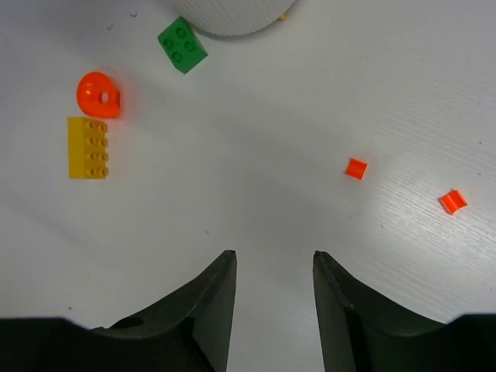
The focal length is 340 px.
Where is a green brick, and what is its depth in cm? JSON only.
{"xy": [180, 42], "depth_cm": 32.4}
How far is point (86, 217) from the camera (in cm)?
38.3
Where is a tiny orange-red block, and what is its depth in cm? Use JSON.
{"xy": [454, 201], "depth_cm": 29.2}
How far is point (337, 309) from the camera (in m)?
0.090
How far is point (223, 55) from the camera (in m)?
0.333
